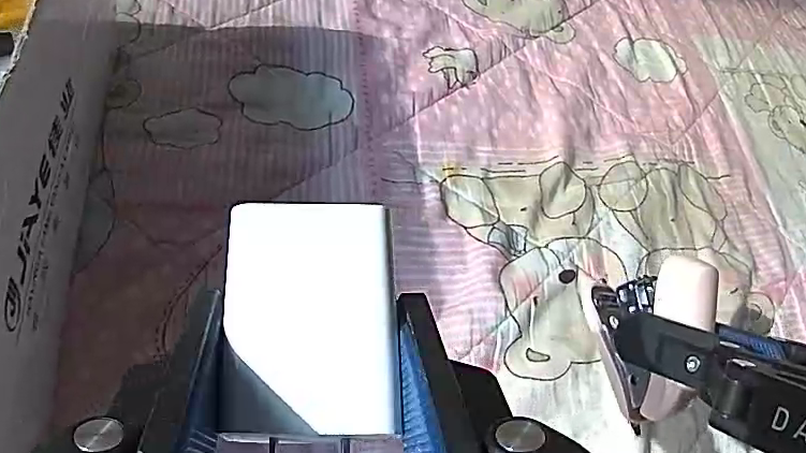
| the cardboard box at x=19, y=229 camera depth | 8 inches |
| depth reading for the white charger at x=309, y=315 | 4 inches |
